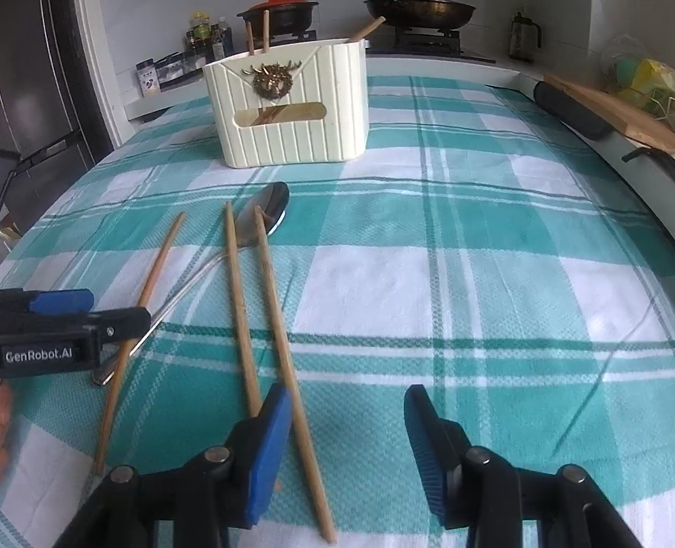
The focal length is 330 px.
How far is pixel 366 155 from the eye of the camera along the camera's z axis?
0.339 meters

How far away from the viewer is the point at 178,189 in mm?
337

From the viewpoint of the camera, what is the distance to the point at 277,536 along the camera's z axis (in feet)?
0.331

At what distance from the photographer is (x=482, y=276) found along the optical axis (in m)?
0.197

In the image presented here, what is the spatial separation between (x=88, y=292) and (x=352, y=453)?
0.229 meters

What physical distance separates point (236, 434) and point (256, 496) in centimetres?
2.3

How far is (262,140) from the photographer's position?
0.325 meters

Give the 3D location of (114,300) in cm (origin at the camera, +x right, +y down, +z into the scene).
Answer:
(-17.3, 1.7, 21.4)

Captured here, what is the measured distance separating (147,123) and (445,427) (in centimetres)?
103.2

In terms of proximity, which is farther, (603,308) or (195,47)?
(195,47)

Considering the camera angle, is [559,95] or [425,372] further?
[559,95]

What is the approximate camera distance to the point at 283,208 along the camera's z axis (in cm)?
24.7

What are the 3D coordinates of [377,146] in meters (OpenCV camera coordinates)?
(0.045, -0.146, 0.355)

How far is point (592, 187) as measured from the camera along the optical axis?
280mm

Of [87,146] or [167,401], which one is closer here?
[167,401]

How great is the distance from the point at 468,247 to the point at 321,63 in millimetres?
209

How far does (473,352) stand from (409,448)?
0.062 m

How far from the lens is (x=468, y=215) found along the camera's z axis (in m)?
0.246

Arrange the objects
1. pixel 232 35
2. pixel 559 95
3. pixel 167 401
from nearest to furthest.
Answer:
1. pixel 167 401
2. pixel 559 95
3. pixel 232 35

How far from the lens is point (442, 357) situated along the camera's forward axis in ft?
0.522

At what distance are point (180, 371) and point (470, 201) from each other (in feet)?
0.827

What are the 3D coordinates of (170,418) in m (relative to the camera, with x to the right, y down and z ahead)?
(-0.088, 0.073, 0.144)

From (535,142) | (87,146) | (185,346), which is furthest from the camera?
(87,146)
